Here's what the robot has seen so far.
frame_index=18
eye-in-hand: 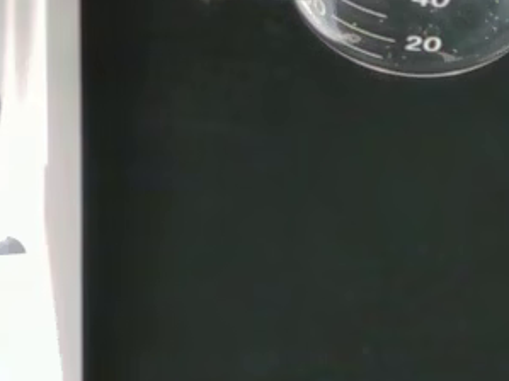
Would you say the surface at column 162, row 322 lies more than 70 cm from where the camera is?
No

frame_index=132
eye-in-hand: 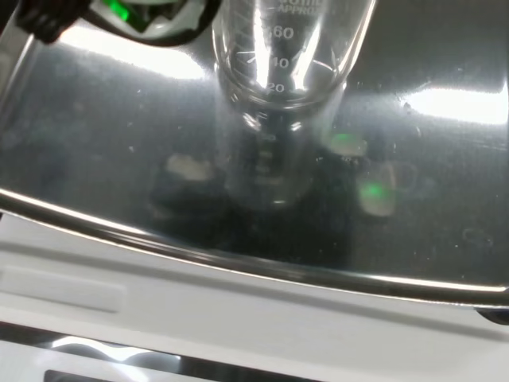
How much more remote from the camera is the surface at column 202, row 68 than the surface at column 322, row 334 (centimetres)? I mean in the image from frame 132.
2.4 cm

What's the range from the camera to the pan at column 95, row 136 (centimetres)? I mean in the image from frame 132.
16.4 cm

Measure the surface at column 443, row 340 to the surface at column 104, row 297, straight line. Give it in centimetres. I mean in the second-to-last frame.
11.8 cm

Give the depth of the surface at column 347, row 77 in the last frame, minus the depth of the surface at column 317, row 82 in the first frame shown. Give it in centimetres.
-20.9 cm

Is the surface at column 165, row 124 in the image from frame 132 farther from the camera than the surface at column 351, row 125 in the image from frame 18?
No

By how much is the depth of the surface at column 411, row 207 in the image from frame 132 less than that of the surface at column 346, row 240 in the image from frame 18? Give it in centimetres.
20.9 cm

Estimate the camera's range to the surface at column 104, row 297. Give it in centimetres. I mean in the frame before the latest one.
36.6 cm

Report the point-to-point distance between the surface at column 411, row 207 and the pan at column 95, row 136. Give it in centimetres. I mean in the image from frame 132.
10.7 cm

